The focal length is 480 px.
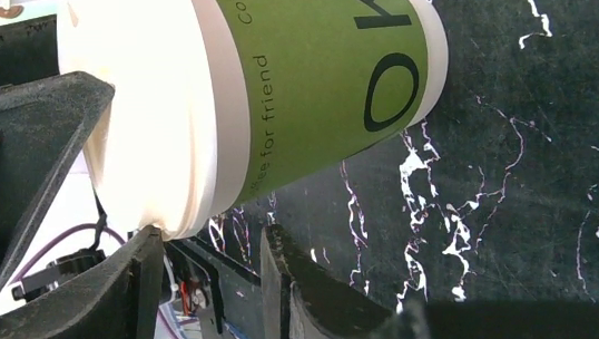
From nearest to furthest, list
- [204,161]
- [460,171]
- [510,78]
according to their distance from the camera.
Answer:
[204,161] < [510,78] < [460,171]

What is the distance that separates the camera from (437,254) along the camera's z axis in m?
0.214

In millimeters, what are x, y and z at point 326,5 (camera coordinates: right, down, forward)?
(8, -49, 147)

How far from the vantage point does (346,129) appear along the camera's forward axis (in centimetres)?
15.4

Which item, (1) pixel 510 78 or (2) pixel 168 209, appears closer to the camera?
(2) pixel 168 209

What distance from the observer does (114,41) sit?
0.420 feet

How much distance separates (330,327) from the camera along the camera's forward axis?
7.1 cm

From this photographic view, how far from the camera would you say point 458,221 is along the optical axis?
0.201m

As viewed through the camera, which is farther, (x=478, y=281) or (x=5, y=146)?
(x=478, y=281)

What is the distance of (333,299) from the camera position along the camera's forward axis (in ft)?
0.288

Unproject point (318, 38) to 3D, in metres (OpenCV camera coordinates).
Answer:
(0.005, -0.037, 0.139)

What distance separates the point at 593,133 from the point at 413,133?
67 mm

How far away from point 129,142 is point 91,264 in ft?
1.180

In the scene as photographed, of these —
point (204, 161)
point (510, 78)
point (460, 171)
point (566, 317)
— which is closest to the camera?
point (566, 317)

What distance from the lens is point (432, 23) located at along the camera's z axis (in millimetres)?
181

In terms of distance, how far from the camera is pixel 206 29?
11.5cm

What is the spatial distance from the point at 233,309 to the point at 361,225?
0.212 m

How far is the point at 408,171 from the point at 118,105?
129mm

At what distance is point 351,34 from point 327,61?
0.61 inches

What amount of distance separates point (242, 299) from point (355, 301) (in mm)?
326

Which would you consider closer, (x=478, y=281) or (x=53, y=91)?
(x=53, y=91)

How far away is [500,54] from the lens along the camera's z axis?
0.560 feet

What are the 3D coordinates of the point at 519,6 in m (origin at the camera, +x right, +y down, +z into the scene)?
(0.068, -0.051, 0.162)
